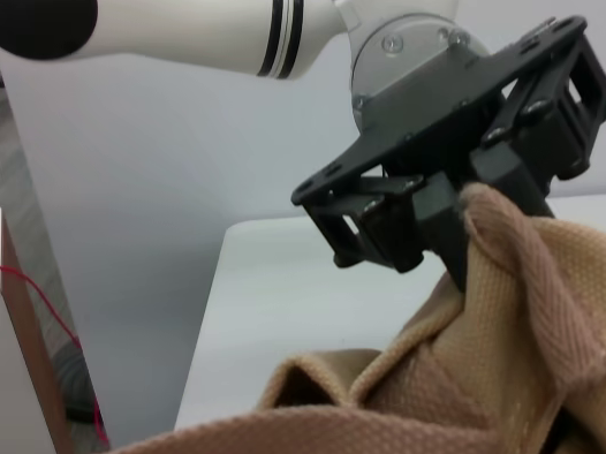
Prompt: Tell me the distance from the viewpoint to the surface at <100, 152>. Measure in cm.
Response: 79.9 centimeters or so.

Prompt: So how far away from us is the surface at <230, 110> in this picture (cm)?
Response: It's roughly 77.8 centimeters from the lens.

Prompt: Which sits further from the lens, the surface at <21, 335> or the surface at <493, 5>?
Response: My answer is the surface at <21, 335>.

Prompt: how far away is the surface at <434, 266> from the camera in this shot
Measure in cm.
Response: Around 70.3 centimeters.

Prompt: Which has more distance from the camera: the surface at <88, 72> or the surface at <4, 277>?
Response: The farther one is the surface at <4, 277>.

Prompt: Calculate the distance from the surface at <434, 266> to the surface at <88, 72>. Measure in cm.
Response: About 41.9 centimeters, straight-line.

